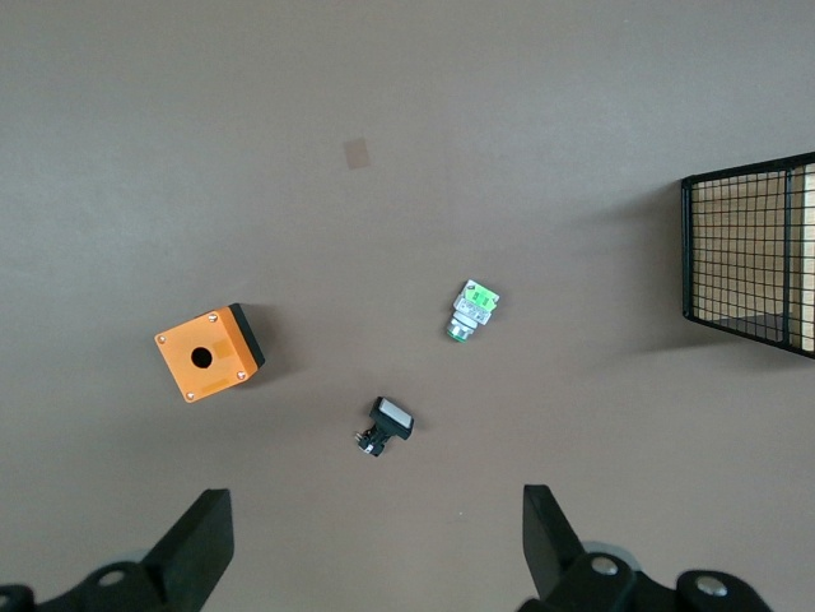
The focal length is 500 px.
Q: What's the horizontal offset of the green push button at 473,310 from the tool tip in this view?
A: 75 mm to the right.
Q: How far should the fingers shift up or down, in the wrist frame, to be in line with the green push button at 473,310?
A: 32 mm up.
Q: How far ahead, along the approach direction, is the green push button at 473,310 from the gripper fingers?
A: 364 mm.
